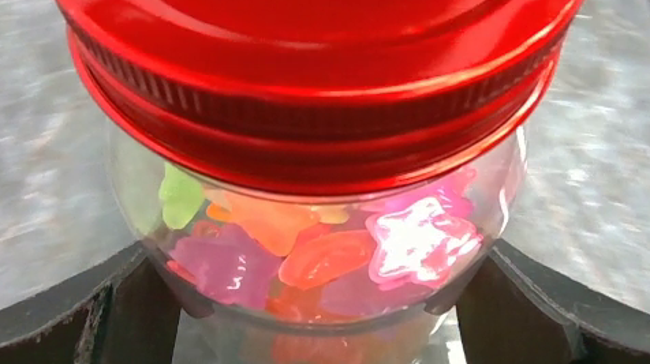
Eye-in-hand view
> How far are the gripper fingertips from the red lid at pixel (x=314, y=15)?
about 4.1 inches
